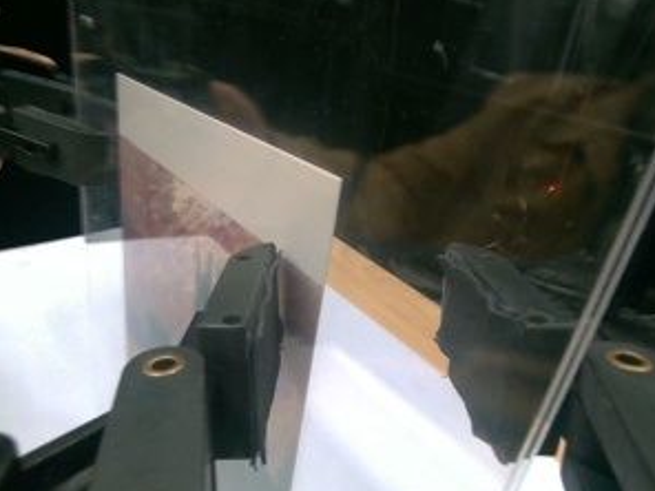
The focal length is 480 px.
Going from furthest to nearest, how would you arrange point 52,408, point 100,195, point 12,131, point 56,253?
point 56,253 → point 52,408 → point 100,195 → point 12,131

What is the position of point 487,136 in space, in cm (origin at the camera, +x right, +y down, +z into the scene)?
(3.1, -2.1, 9.4)

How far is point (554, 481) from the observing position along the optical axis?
1.059 feet

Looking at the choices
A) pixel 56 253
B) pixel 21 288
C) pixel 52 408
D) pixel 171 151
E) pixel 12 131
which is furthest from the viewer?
pixel 56 253

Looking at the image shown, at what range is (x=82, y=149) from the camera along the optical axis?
0.193 meters

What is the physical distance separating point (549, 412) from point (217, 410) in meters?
0.051

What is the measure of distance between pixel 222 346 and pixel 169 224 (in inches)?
4.60

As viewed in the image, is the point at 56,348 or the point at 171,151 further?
the point at 56,348

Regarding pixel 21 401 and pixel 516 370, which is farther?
pixel 21 401

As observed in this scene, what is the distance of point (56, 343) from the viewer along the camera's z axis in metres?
0.398

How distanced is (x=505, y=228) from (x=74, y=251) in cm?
55.1

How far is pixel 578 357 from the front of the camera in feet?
0.231

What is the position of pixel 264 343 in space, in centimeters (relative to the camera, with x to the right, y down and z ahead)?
(-1.1, 1.7, 8.4)

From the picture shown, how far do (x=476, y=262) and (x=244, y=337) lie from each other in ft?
0.133

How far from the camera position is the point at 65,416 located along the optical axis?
333 mm

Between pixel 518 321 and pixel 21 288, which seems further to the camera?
pixel 21 288

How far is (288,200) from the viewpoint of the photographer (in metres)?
0.118

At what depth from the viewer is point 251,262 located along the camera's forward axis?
9.7 centimetres

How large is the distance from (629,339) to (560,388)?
6.040ft

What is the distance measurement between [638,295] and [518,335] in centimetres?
204.1

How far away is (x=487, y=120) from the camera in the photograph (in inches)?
3.69

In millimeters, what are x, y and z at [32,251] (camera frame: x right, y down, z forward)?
(-327, 6, 526)

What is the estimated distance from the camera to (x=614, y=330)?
1.650 metres
